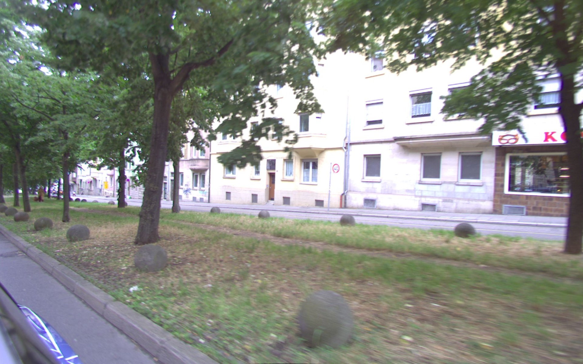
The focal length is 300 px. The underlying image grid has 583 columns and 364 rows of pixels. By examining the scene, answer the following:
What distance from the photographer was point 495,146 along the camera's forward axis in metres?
14.9

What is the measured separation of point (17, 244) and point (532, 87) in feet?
39.9

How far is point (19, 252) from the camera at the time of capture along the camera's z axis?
7.32 meters

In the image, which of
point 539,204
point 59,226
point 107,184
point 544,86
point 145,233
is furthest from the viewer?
point 107,184

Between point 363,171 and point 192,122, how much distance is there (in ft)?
43.0

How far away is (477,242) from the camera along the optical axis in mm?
6841

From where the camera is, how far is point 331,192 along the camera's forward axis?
21.2m

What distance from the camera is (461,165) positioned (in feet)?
52.7

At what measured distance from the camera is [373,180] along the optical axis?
19.3 metres

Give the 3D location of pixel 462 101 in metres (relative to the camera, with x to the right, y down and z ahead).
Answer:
(3.82, -1.69, 6.59)

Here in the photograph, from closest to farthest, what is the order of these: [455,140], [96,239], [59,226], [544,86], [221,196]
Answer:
[544,86] → [96,239] → [59,226] → [455,140] → [221,196]

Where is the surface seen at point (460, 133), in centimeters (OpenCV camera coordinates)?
(874, -235, 1530)

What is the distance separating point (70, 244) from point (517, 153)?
17.7 meters

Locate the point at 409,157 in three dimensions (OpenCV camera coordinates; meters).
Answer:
(7.14, -1.34, 17.67)

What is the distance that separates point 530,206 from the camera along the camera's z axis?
13.9 metres

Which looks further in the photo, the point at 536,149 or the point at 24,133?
the point at 24,133

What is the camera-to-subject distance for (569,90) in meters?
5.63

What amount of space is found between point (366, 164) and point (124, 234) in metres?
14.8

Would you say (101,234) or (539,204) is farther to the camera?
(539,204)

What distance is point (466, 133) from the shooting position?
1504cm

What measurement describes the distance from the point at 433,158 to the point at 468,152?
1.78m

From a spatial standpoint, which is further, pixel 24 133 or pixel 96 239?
pixel 24 133

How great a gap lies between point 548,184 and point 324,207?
1292cm
